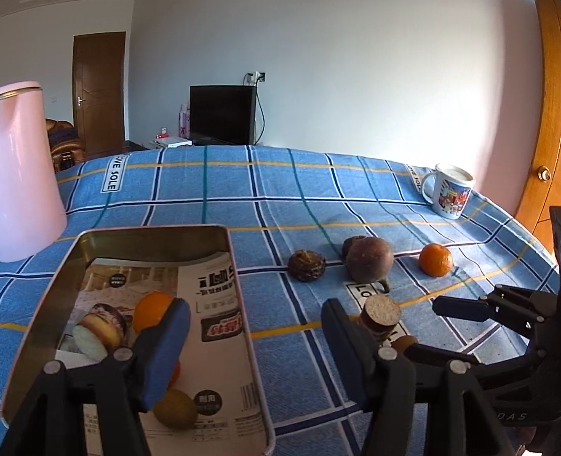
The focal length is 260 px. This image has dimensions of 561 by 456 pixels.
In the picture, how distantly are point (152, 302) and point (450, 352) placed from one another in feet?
0.674

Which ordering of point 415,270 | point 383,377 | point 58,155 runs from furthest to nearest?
1. point 58,155
2. point 415,270
3. point 383,377

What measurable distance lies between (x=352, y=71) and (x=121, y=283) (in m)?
1.436

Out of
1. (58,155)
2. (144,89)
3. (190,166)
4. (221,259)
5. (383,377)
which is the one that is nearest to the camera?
(383,377)

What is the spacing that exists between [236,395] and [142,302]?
9.2cm

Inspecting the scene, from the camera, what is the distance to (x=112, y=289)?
0.197 meters

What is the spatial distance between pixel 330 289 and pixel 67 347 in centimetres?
24.1

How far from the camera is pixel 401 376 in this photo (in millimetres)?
63

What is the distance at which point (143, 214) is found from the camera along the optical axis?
0.320 meters

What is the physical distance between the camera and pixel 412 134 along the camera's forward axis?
110.3cm

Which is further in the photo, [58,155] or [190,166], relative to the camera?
[58,155]

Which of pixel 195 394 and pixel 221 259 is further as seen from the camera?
pixel 221 259

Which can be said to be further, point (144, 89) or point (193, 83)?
point (144, 89)

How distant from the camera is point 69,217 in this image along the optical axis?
0.957ft

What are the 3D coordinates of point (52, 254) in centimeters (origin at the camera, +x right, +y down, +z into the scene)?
(-27.0, 3.0, 21.7)

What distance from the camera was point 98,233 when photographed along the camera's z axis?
0.202 meters

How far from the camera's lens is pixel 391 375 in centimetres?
6.4

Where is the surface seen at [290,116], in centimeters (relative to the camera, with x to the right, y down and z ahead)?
(7.8, -71.4, 154.3)

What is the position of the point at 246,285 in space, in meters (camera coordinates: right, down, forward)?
(-0.031, 0.054, 0.235)

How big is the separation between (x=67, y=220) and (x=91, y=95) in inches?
162.69

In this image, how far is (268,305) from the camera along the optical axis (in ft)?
0.708

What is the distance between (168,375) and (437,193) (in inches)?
22.22

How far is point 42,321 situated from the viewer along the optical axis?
4.33 inches
